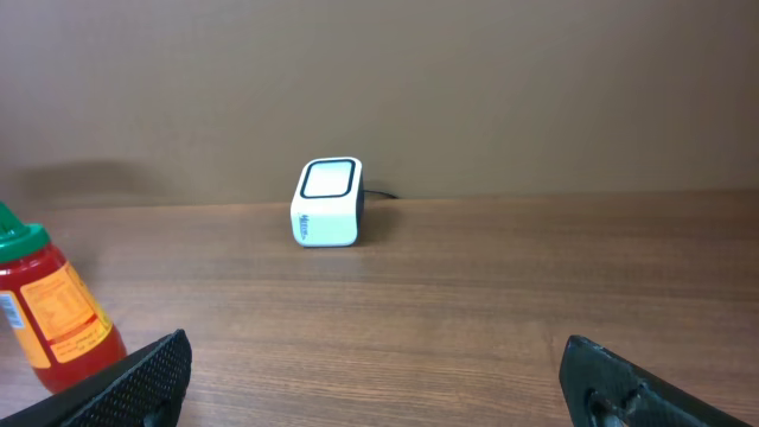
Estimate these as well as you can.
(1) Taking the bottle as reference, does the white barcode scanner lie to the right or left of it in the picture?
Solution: right
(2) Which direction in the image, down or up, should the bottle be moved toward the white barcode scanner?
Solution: up
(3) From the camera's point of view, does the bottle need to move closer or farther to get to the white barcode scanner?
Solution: farther
